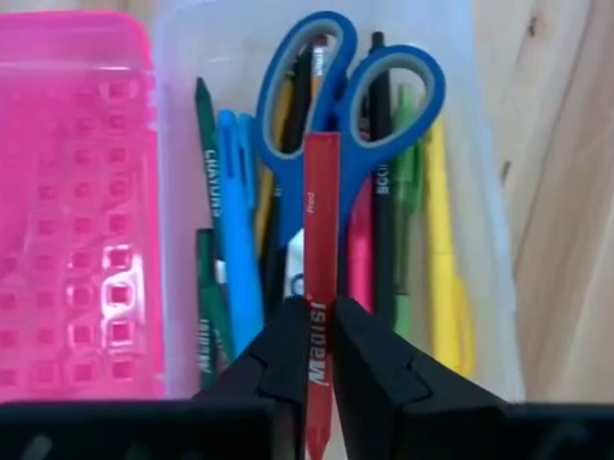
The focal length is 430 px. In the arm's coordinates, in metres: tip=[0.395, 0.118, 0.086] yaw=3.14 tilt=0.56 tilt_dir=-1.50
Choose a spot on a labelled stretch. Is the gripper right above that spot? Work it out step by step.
Labelled stretch: pixel (319, 283)
Going straight down, the gripper lands at: (315, 327)
Error right in the picture ≈ -0.001 m
Error up in the picture ≈ 0.007 m
Picture right, in the arm's axes = (cos(yaw), sin(yaw)) = (cos(3.14), sin(3.14)) = (-1.000, 0.002)
Picture up, in the arm's axes = (-sin(yaw), cos(yaw)) = (-0.002, -1.000)
Move = error right · picture right + error up · picture up = -0.001 · (-1.000, 0.002) + 0.007 · (-0.002, -1.000) = (0.001, -0.007) m
New position = tip + move = (0.395, 0.118) + (0.001, -0.007) = (0.396, 0.111) m
Distance to move = √(0.001² + (-0.007)²) = 0.007 m
Lined up (within 0.02 m)? 0.007 < 0.02, so yes
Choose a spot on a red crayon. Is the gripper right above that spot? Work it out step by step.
Red crayon: pixel (319, 200)
Going straight down, the gripper lands at: (315, 327)
Error right in the picture ≈ -0.001 m
Error up in the picture ≈ 0.022 m
Picture right, in the arm's axes = (cos(yaw), sin(yaw)) = (cos(3.14), sin(3.14)) = (-1.000, 0.002)
Picture up, in the arm's axes = (-sin(yaw), cos(yaw)) = (-0.002, -1.000)
Move = error right · picture right + error up · picture up = -0.001 · (-1.000, 0.002) + 0.022 · (-0.002, -1.000) = (0.001, -0.022) m
New position = tip + move = (0.395, 0.118) + (0.001, -0.022) = (0.396, 0.096) m
Distance to move = √(0.001² + (-0.022)²) = 0.022 m
Lined up (within 0.02 m)? 0.022 ≥ 0.02, so no
